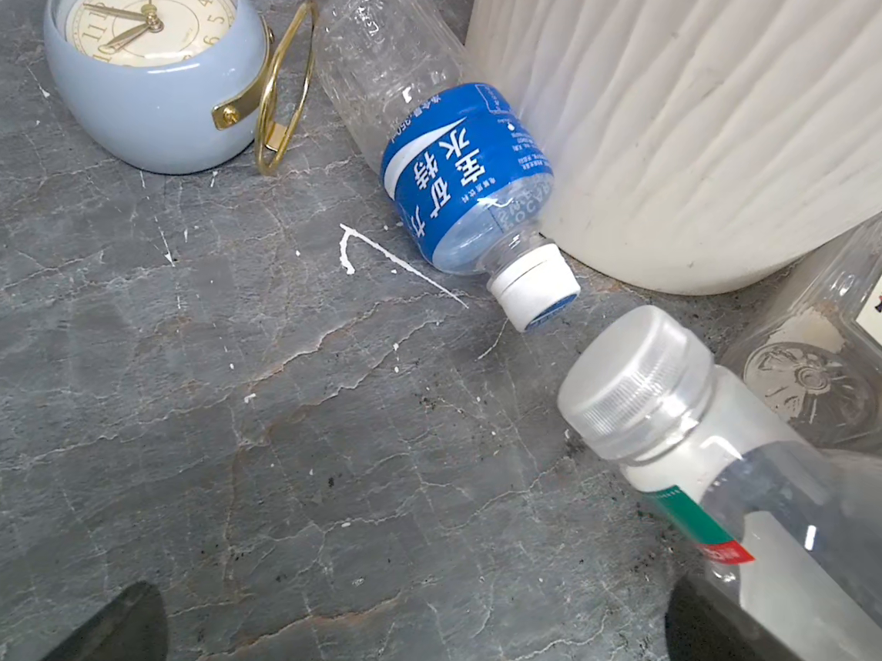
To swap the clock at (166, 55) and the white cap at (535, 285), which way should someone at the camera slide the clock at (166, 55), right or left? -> Right
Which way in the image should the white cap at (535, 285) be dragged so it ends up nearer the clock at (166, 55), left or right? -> Left
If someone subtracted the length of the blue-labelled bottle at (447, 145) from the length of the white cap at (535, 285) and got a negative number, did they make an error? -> No
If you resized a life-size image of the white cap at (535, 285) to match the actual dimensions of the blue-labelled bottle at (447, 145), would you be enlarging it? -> Yes
